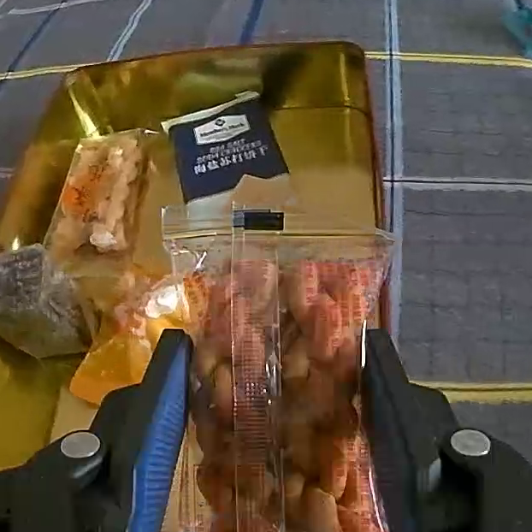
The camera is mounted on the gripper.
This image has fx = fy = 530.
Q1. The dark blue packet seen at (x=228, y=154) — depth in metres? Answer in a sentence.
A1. The camera is 0.271 metres from the dark blue packet seen at (x=228, y=154).

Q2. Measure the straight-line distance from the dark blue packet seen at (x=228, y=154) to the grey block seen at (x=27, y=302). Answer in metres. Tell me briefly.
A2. approx 0.129 metres

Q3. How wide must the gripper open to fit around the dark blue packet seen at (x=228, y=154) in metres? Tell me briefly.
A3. 0.054 metres wide.

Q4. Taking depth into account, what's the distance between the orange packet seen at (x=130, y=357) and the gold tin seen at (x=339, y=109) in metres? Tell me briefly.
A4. They're about 0.178 metres apart.

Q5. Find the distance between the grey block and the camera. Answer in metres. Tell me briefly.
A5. 0.185 metres.

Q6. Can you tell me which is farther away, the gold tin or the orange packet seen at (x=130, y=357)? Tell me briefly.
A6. The gold tin is deeper.

